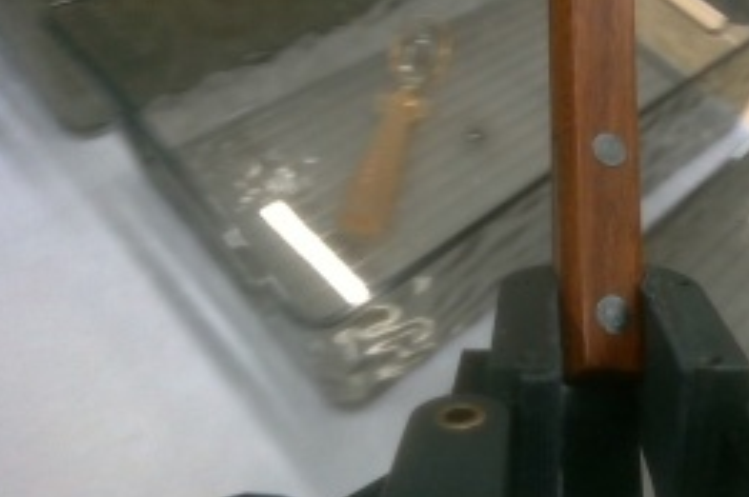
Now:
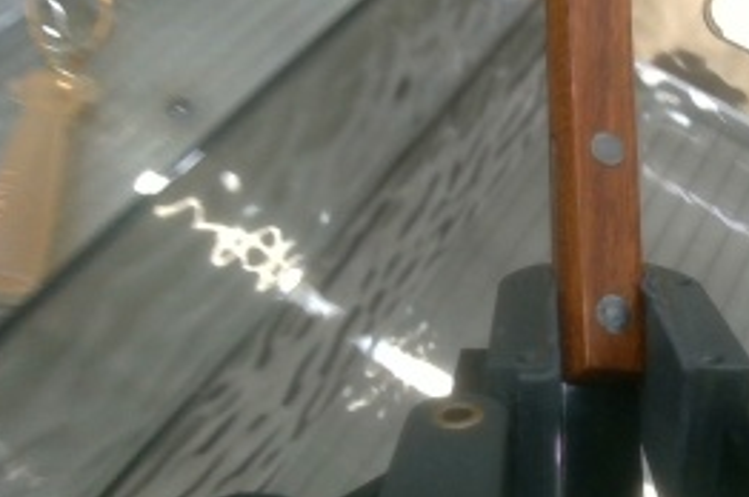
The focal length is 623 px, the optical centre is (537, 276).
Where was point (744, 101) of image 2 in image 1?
out of view
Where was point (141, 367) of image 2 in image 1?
[466, 296]
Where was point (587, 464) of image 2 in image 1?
on the gripper
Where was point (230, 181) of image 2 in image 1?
hidden
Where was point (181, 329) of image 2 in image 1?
[491, 279]
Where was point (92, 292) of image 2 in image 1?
[490, 232]
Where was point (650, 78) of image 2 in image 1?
out of view
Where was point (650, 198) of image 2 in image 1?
out of view
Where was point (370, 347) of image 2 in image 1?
hidden
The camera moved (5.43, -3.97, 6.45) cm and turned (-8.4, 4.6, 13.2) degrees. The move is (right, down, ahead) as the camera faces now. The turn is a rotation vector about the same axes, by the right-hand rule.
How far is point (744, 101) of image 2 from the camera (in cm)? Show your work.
In image 1: out of view, so can't triangulate
Depth by eye ~ 24.7 cm
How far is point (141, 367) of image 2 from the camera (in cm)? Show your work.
In image 1: (466, 296)
Lens distortion: small
Without the rotation = (466, 296) rotated by (8.4, -4.6, -13.2) degrees = (411, 227)
Parallax in x = 411 - 141 = 270 px
Pixels from centre = 411 - 537 = -126 px
Depth = (focal length * move right - pixels from centre * move ahead) / parallax = (623 * 5.43 - (-126) * 6.45) / 270 = (3382.89 - (-812.7)) / 270 = 4195.59 / 270 = 15.5 cm
